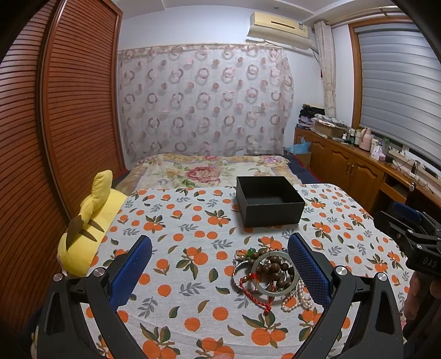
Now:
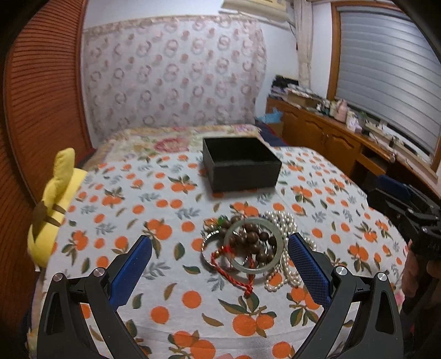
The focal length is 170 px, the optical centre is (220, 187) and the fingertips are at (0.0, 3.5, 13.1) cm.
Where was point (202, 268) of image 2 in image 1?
[231, 290]
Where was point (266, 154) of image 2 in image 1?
[292, 193]
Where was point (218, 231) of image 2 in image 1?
[247, 260]
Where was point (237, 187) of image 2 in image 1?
[265, 223]
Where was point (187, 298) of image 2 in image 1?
[216, 312]
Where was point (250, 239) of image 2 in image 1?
[273, 269]
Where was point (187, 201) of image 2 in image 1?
[221, 233]
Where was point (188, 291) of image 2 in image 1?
[218, 307]
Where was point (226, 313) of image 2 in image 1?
[247, 326]
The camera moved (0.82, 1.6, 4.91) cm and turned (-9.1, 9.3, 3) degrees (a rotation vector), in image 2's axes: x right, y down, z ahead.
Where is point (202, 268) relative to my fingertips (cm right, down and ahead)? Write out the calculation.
Same point in image 1: (231, 290)
Lens distortion: too large to triangulate
Estimated depth ≈ 18.8 cm
Right of the camera ≈ -2.1 cm
Down from the camera ≈ 9.7 cm
From the fingertips = (right, down, depth) − fingertips = (-2.1, 9.7, 18.8) − (0.0, 3.5, 13.1) = (-2.1, 6.2, 5.7) cm
Would the fingertips close on that exact spot? no
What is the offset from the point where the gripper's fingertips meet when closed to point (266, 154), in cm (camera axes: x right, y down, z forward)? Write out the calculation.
Same point in image 1: (292, 193)
Lens distortion: small
With the camera's turn undone = (292, 193) rotated by (9.1, -9.3, -3) degrees = (261, 163)
Disparity in y = 163 − 154 = 9 px, too small to triangulate
Estimated depth ≈ 34.5 cm
Right of the camera ≈ 9.8 cm
Down from the camera ≈ -7.1 cm
From the fingertips = (right, down, depth) − fingertips = (9.8, -7.1, 34.5) − (0.0, 3.5, 13.1) = (9.8, -10.6, 21.4) cm
Would the fingertips close on that exact spot? no
